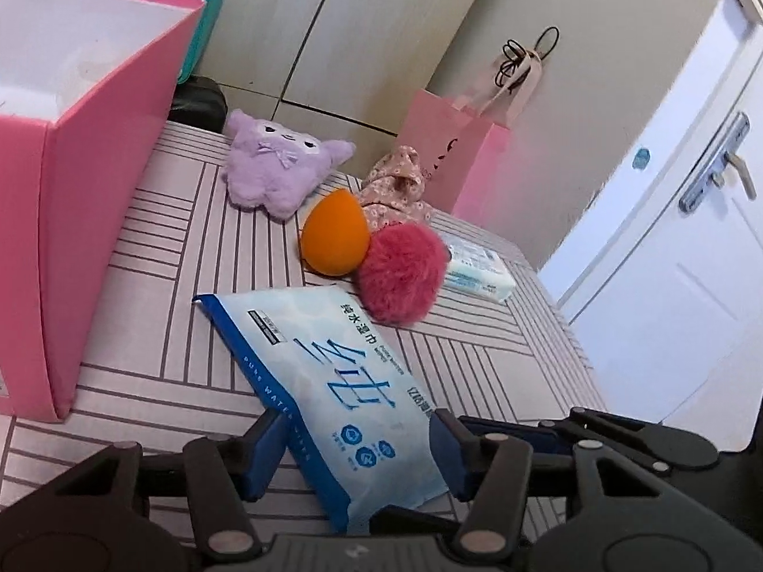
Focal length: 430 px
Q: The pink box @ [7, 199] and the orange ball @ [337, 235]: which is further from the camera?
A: the orange ball
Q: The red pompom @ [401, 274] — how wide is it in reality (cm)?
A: 4.4 centimetres
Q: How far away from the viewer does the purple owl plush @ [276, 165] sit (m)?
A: 0.265 metres
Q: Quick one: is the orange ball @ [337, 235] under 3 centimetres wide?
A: no
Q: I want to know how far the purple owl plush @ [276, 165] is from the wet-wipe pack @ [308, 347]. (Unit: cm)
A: 14.2 centimetres
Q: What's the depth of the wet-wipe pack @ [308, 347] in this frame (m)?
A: 0.182 metres
